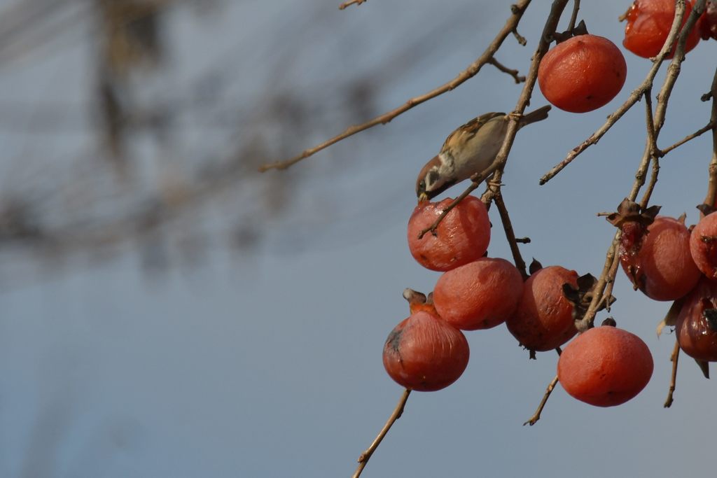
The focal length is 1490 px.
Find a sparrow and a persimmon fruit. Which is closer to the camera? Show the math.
Sparrow: at (469, 150), depth ≈ 134.3 cm
Persimmon fruit: at (605, 366), depth ≈ 103.9 cm
Depths: 103.9 < 134.3
Closer to the camera: persimmon fruit
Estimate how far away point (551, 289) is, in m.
1.114
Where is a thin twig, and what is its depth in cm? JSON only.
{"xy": [651, 150], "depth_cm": 104.3}
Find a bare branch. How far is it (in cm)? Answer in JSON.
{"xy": [510, 235], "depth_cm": 116.3}
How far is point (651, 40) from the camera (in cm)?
125.0
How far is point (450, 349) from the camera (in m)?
1.134
